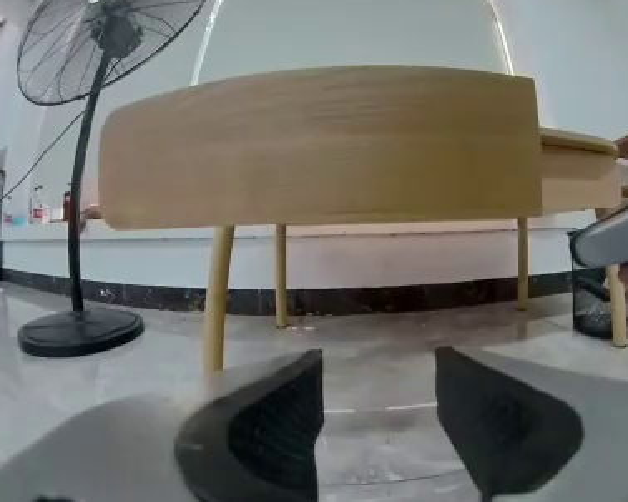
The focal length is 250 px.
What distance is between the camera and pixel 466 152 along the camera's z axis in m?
0.15

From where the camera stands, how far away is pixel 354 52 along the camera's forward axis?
3.405 feet

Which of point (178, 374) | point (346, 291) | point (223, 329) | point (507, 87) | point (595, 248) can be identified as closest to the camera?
point (595, 248)

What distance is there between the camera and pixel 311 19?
106.8 cm

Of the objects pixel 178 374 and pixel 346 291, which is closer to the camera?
pixel 178 374

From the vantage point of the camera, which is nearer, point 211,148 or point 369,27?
point 211,148

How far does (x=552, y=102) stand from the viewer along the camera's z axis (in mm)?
703

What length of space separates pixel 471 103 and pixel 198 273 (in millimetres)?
1047

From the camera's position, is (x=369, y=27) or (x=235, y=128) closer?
(x=235, y=128)

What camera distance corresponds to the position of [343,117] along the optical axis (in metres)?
0.16

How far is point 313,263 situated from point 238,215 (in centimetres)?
73.3

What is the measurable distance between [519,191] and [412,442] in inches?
12.86

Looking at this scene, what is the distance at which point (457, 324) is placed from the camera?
66.1cm

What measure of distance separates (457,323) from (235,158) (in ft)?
2.48

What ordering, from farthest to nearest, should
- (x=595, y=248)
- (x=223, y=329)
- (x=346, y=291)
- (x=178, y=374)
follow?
(x=346, y=291) → (x=178, y=374) → (x=223, y=329) → (x=595, y=248)

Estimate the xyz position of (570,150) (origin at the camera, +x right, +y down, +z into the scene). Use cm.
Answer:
(45.1, -17.6, 27.8)

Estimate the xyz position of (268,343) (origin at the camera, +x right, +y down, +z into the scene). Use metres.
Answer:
(-0.130, 0.252, 0.692)

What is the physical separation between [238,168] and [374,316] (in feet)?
2.53

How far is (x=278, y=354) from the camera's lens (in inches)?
24.34

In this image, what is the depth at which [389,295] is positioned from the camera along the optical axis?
870 mm

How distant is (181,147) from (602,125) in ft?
5.58

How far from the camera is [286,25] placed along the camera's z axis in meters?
1.09

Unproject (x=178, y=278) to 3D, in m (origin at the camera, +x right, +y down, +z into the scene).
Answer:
(-0.553, 0.116, 1.015)
